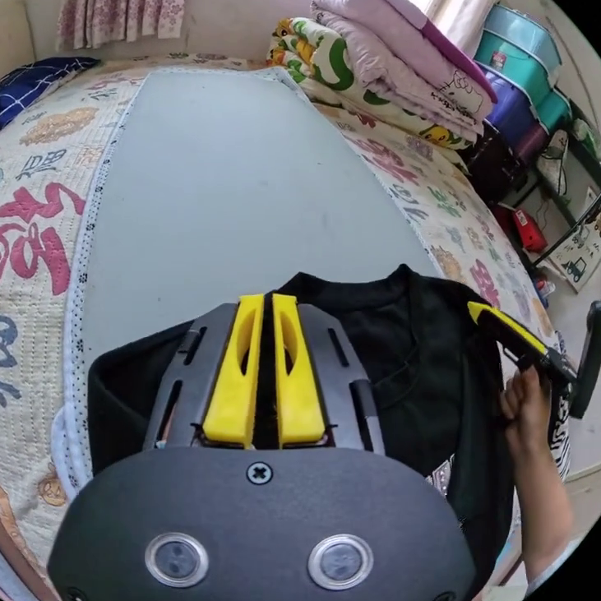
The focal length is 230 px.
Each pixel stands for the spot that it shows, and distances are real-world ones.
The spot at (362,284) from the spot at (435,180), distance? Approximately 25.7 inches.
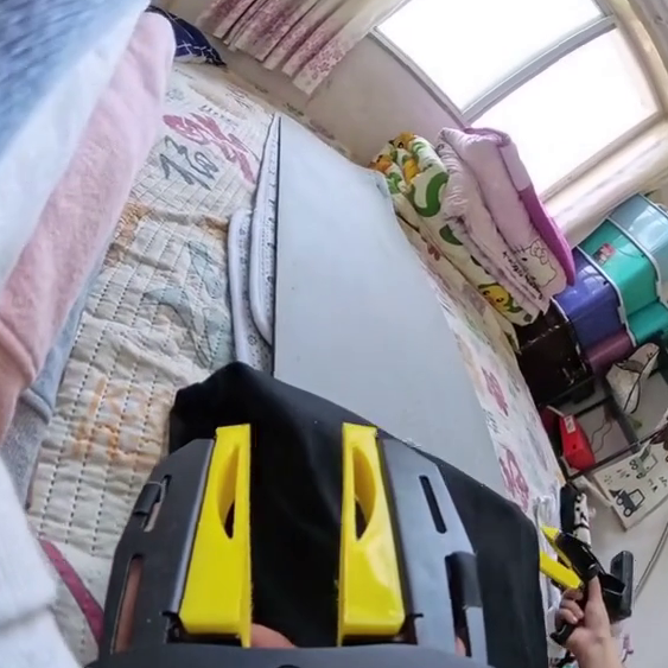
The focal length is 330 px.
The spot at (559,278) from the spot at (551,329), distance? Approximately 17.9 inches.
